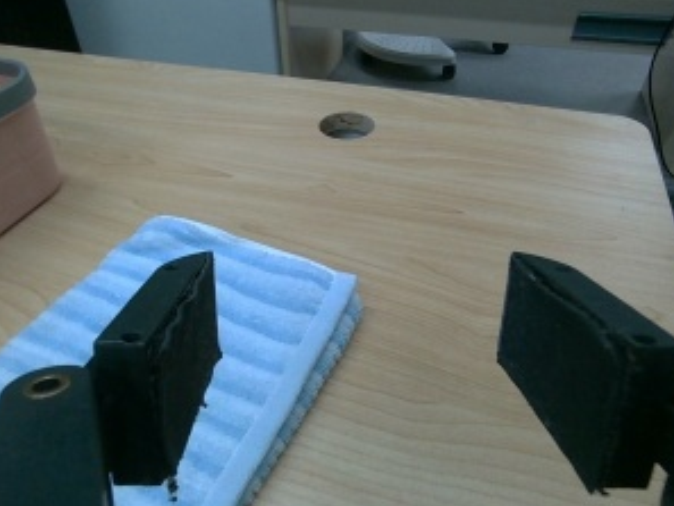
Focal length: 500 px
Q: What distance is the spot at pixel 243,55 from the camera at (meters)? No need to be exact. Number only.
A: 1.49
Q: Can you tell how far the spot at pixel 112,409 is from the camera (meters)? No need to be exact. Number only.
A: 0.07
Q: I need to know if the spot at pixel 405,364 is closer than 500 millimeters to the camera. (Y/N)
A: Y.
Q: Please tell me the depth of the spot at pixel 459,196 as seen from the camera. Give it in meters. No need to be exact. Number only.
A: 0.36
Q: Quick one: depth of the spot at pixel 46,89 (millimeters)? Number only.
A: 507
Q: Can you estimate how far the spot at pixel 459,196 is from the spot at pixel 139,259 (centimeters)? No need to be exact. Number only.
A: 22
